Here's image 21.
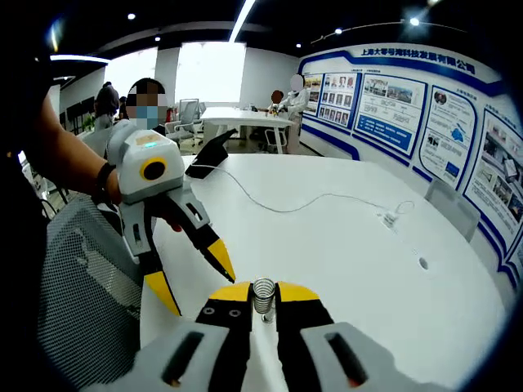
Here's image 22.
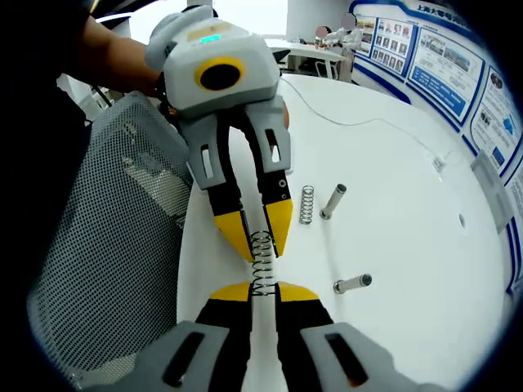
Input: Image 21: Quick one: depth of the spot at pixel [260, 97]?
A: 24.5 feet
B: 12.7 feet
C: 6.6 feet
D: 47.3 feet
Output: B
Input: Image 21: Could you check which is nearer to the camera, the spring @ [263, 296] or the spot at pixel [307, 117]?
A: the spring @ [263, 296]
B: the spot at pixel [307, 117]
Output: A
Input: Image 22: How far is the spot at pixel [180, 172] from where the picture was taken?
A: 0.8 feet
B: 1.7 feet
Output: A
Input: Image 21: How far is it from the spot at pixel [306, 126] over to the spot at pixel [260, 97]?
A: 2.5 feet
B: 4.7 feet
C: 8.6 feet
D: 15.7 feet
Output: B
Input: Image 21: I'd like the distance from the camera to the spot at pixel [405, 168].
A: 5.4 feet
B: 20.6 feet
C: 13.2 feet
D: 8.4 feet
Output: A
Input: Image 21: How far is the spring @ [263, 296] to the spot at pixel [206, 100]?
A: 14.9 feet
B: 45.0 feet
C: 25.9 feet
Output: A
